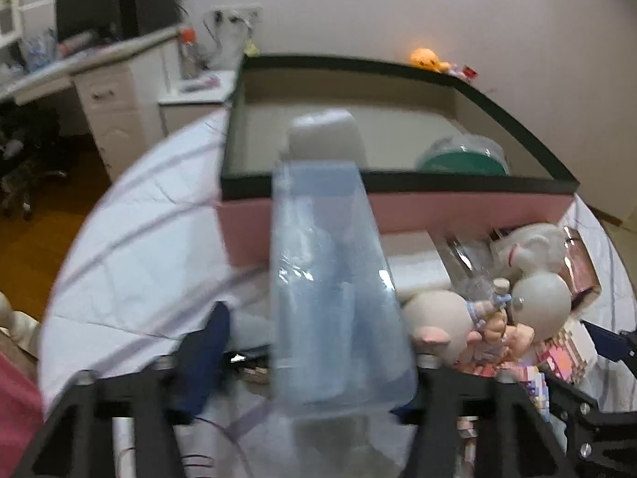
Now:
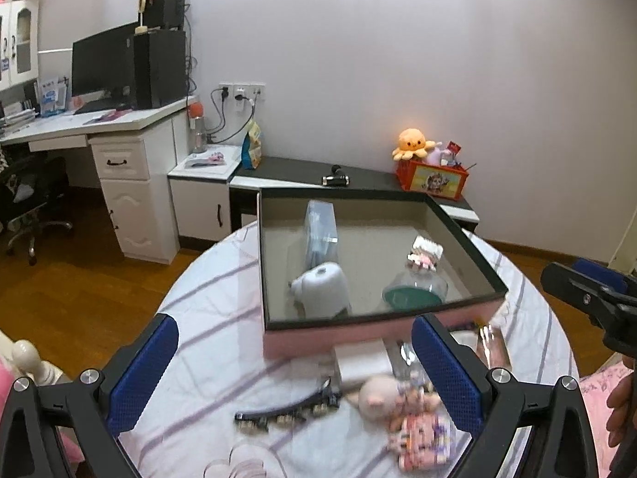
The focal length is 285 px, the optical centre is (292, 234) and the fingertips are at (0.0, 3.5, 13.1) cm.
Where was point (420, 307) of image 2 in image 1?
[477, 174]
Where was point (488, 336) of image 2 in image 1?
[566, 240]
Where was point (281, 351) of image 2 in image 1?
[253, 242]
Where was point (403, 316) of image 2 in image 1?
[456, 189]
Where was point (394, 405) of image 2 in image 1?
[464, 345]
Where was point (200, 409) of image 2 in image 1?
[119, 348]
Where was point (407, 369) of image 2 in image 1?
[471, 283]
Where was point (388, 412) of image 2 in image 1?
[452, 359]
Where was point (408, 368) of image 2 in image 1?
[472, 282]
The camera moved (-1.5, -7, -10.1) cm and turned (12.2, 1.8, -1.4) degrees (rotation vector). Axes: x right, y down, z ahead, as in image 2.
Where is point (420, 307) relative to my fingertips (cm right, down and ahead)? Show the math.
Match in image 1: (477, 174)
Lens distortion: too large to triangulate
Estimated depth ≈ 23.6 cm
Right of the camera ≈ 11.7 cm
Down from the camera ≈ 6.8 cm
Offset = (right, down, depth) - fingertips = (11.7, 6.8, 23.6) - (0.0, 3.5, 13.1) = (11.7, 3.3, 10.5) cm
Between the fingers? no
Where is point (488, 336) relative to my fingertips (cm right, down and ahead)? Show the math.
Match in image 1: (566, 240)
Lens distortion: too large to triangulate
Estimated depth ≈ 23.1 cm
Right of the camera ≈ 20.4 cm
Down from the camera ≈ 10.7 cm
Offset = (right, down, depth) - fingertips = (20.4, 10.7, 23.1) - (0.0, 3.5, 13.1) = (20.4, 7.2, 10.0) cm
Between the fingers? no
